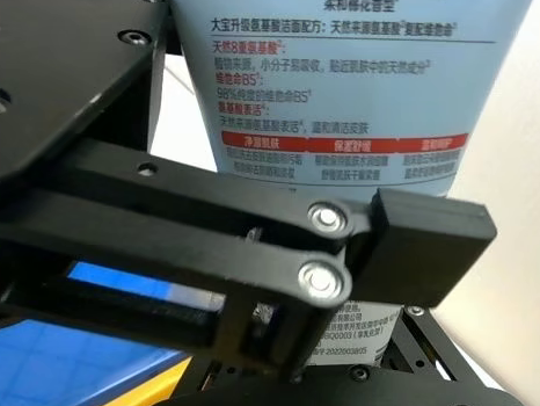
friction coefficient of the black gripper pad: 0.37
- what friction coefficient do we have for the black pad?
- 0.37
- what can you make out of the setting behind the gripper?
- Mostly a plain pale background, with a bright blue and yellow item at the lower left.
- In this image, is the spot at pixel x=327, y=186 over 4 cm away from the camera?
- yes
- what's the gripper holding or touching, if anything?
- a light blue tube with Chinese text
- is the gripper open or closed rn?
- It looks partly open, with its black linkage around the printed item.
